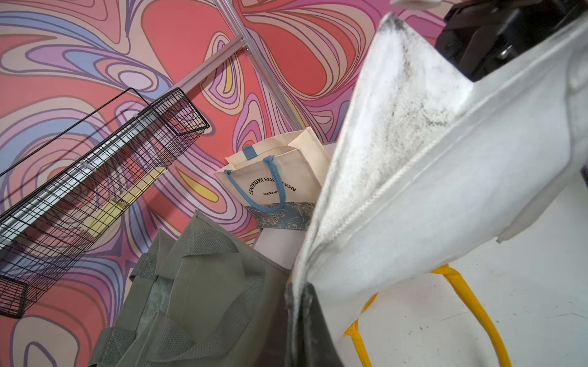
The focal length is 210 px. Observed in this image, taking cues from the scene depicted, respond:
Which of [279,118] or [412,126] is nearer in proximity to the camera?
[412,126]

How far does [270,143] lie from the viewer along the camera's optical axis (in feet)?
1.941

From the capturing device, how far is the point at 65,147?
1.352 ft

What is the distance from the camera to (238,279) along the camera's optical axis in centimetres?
35.6

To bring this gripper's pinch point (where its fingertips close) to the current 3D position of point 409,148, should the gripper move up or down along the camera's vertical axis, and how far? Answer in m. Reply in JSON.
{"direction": "up", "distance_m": 0.063}

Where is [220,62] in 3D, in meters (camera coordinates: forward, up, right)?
(0.640, 0.343, -0.232)

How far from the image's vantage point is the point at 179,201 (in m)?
0.571

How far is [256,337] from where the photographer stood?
338 mm

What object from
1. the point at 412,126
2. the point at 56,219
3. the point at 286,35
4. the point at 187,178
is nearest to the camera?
the point at 412,126

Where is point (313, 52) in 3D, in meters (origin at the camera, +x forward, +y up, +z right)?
(0.676, 0.395, 0.059)

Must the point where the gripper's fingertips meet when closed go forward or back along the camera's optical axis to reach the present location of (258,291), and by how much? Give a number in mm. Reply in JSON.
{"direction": "forward", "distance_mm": 279}

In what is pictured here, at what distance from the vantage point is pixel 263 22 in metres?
0.677

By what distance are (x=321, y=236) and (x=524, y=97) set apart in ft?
0.306

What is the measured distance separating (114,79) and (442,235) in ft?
2.194

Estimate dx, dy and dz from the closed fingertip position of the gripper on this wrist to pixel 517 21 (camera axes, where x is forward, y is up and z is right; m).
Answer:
(0.056, 0.161, 0.164)

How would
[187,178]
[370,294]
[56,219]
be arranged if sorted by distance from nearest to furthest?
1. [370,294]
2. [56,219]
3. [187,178]

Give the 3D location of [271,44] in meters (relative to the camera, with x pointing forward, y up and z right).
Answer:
(0.718, 0.446, -0.083)

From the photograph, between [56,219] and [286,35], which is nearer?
[56,219]

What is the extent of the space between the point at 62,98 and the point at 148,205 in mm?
257

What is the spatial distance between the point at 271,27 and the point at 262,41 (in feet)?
0.198

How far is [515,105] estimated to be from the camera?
81mm

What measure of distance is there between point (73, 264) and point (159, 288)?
22.7cm

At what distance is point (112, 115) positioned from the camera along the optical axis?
0.472 meters

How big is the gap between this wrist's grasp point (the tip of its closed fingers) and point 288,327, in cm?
2.9

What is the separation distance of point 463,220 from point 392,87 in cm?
7.7

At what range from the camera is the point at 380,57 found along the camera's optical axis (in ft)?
0.285

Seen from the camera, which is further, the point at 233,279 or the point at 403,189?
the point at 233,279
